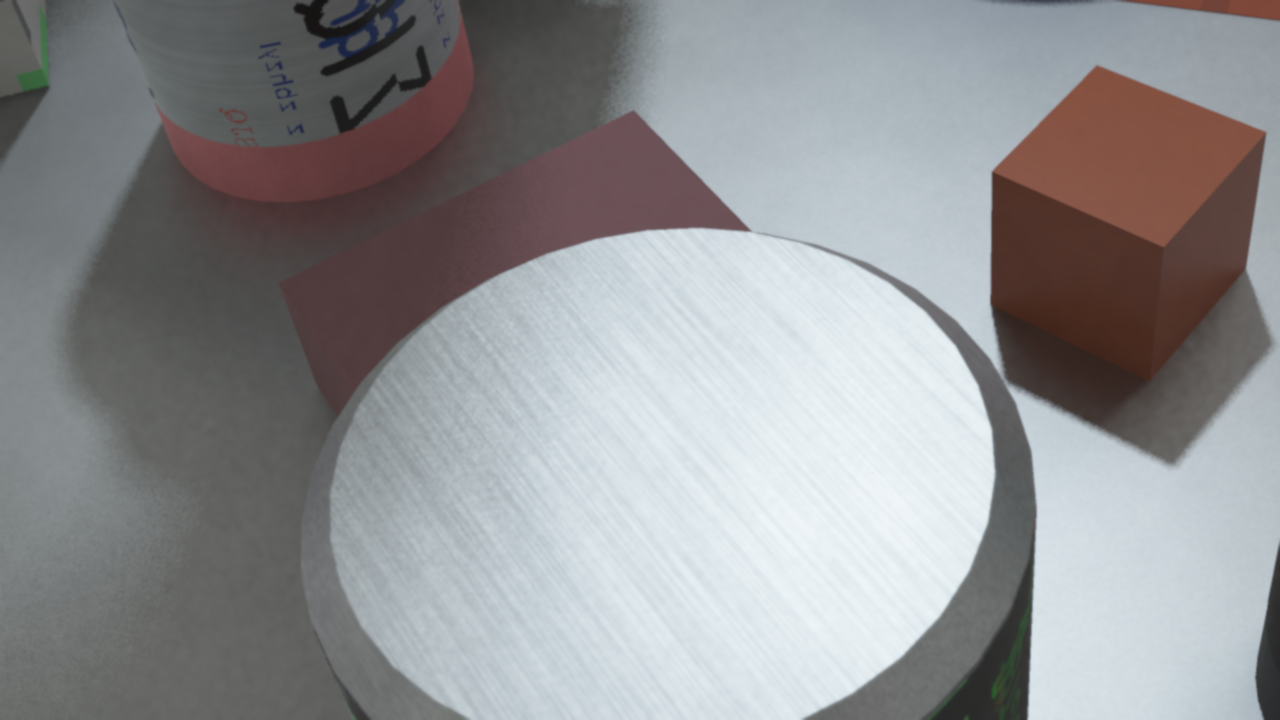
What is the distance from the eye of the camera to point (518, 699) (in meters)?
0.177

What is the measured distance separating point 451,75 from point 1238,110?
6.12 inches

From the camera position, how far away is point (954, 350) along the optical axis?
198mm

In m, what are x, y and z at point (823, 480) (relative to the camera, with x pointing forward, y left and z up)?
(0.189, -0.018, -0.012)

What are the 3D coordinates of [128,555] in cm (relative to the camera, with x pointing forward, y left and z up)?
(33.6, 8.8, -3.4)

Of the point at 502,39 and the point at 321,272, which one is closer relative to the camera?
the point at 321,272

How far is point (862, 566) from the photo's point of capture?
0.182 m

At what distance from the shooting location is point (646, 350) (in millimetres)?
203

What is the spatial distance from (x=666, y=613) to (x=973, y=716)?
3.1cm

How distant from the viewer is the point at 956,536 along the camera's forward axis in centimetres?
18.3

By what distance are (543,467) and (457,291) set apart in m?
0.138

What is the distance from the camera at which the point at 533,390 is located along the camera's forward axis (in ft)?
0.661

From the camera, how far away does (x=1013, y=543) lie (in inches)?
7.26

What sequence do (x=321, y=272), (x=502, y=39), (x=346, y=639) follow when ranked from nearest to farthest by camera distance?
1. (x=346, y=639)
2. (x=321, y=272)
3. (x=502, y=39)

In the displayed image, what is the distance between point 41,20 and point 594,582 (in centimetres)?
30.1

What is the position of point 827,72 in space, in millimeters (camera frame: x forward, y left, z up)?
(399, -38, 59)

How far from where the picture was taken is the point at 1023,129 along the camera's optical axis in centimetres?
38.0

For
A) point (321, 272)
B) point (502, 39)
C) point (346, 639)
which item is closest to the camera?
point (346, 639)

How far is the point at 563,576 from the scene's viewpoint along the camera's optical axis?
0.185m

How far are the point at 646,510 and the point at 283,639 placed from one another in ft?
0.483

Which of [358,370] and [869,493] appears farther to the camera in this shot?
[358,370]

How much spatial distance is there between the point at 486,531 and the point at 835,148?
0.685ft
